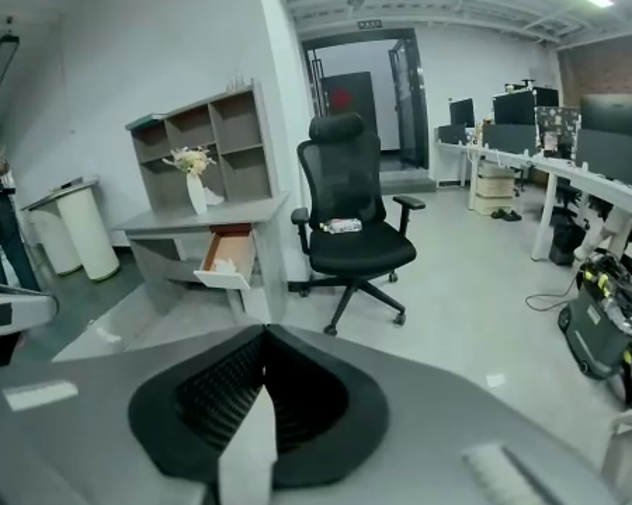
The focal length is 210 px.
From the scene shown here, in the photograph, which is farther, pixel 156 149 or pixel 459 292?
pixel 459 292

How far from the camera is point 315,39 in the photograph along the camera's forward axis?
2.540 meters

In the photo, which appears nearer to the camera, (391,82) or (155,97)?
(155,97)

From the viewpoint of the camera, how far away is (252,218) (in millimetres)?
851

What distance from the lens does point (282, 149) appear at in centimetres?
110.0

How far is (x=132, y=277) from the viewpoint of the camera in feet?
4.175

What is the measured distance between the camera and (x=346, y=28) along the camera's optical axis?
7.671ft

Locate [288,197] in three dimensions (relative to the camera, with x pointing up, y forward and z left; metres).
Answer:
(0.330, 1.236, 0.158)

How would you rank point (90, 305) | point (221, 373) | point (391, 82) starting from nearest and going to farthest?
point (221, 373) < point (90, 305) < point (391, 82)

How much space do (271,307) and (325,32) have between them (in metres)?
4.002

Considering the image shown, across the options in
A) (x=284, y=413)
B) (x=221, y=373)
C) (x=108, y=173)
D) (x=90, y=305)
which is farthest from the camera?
(x=108, y=173)

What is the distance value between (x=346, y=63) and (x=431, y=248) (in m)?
3.689

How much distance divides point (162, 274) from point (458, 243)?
2.614 meters

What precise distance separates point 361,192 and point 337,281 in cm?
62.2

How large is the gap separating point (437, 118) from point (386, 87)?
3.799ft

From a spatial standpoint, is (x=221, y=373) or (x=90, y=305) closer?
(x=221, y=373)

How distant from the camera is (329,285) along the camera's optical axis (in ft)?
5.015

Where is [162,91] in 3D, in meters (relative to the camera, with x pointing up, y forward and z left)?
(1.030, 0.900, 0.957)

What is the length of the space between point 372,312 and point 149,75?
7.158 feet

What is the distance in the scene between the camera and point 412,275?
1.654 m

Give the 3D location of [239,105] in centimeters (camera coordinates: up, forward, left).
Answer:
(82.8, 97.4, 40.6)

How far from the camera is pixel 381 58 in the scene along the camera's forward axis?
309.6 centimetres

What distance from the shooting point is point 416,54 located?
262.8 centimetres
